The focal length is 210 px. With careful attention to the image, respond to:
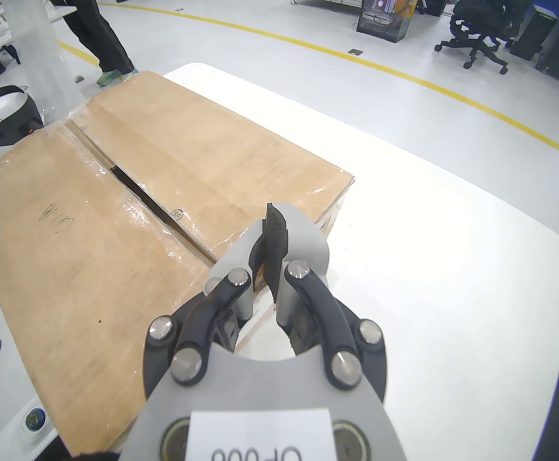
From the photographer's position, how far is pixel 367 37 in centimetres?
200.9

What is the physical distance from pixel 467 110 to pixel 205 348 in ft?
7.14

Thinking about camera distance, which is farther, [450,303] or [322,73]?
[322,73]

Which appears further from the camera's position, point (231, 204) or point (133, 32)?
point (133, 32)

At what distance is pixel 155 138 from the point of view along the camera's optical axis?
0.634 feet

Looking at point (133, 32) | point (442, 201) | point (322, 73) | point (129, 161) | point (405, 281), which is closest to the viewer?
point (129, 161)

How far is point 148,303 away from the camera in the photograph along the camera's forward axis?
4.64 inches

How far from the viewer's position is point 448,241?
295mm

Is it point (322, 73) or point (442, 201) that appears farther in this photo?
point (322, 73)

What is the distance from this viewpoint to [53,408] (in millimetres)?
95

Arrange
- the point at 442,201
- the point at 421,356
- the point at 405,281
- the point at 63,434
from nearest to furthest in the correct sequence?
the point at 63,434, the point at 421,356, the point at 405,281, the point at 442,201

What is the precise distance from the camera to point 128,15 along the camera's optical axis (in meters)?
2.88

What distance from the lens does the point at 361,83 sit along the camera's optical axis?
5.210 feet

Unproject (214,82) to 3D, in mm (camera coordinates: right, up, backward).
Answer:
(-144, 382, -547)

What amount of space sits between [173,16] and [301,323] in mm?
4057

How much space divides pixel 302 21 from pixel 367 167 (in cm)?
297.1

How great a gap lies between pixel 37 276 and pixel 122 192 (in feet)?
0.25

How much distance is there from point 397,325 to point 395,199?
19.4cm

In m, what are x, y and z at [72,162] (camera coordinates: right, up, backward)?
(-0.168, 0.055, -0.174)

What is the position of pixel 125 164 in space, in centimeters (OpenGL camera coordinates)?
(-11.6, 4.9, -16.8)

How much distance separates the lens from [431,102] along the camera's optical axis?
4.725 ft

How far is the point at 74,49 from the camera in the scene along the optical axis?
2.33 metres

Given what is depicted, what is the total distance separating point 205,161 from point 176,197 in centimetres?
4.1
